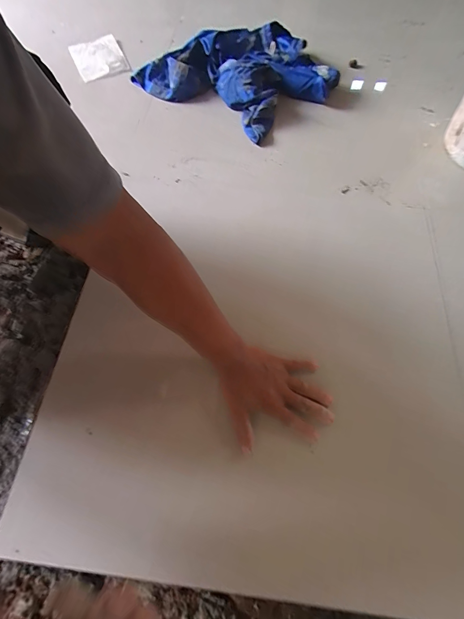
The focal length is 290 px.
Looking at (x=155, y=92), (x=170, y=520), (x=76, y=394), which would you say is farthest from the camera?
(x=155, y=92)

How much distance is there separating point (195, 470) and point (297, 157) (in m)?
0.61

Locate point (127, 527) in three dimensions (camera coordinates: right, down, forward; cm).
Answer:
(-12.9, 27.1, 36.6)

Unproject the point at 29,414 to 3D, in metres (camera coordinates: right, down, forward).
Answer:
(-0.286, 0.148, 0.418)

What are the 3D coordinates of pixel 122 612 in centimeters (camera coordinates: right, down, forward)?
(-9.9, 27.3, 26.5)

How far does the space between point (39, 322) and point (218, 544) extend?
421mm

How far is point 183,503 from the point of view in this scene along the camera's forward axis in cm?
37.5

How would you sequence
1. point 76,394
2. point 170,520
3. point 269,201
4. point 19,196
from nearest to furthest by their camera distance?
point 19,196
point 170,520
point 76,394
point 269,201

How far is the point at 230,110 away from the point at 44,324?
0.60 m

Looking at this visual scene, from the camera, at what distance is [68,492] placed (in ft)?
1.25

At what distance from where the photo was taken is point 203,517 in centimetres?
36.8

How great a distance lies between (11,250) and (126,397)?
1.307 feet

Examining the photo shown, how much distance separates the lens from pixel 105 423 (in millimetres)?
407

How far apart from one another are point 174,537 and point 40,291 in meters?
0.43

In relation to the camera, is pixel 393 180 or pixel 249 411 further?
pixel 393 180

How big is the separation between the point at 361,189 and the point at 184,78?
18.42 inches

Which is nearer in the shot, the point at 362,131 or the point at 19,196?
the point at 19,196

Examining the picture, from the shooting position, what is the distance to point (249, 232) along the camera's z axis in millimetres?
584

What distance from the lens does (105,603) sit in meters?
0.27

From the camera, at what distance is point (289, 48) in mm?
694

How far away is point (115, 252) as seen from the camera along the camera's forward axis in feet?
0.85

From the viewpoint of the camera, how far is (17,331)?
1.618 feet

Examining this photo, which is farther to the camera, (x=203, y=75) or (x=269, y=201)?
(x=203, y=75)
